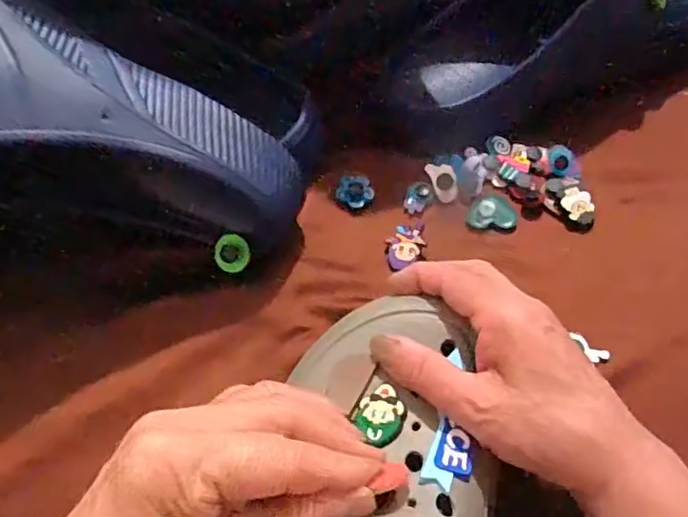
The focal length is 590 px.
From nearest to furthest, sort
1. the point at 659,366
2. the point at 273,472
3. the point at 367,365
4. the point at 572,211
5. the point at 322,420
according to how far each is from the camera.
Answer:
the point at 273,472 < the point at 322,420 < the point at 367,365 < the point at 659,366 < the point at 572,211

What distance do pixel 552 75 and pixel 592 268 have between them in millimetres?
143

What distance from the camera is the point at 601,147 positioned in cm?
40.6

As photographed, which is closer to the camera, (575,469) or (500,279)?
(575,469)

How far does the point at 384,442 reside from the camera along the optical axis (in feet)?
0.870

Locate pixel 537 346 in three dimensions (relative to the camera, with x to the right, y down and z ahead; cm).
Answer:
(8.3, 3.8, 24.7)

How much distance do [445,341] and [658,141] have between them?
9.70 inches

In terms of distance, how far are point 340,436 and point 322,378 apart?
0.046m

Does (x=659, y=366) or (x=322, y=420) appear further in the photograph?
(x=659, y=366)

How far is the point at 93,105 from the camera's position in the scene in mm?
312

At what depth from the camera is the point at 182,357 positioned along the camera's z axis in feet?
1.202

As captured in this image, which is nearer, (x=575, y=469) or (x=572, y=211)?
(x=575, y=469)

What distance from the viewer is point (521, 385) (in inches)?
9.64

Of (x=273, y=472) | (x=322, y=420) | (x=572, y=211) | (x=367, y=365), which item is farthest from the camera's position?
(x=572, y=211)

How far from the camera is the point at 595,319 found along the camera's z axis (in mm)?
338

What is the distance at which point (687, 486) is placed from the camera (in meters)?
0.234

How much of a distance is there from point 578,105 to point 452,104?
0.301 ft

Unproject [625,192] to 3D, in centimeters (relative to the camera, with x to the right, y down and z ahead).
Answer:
(19.4, -4.5, 38.6)

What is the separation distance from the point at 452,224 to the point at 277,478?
22.0 cm

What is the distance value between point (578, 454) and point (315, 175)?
24.1 cm

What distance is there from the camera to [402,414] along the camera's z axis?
0.894 ft

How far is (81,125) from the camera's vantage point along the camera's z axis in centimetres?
30.8

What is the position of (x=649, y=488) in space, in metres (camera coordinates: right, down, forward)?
(0.122, 0.092, 0.226)
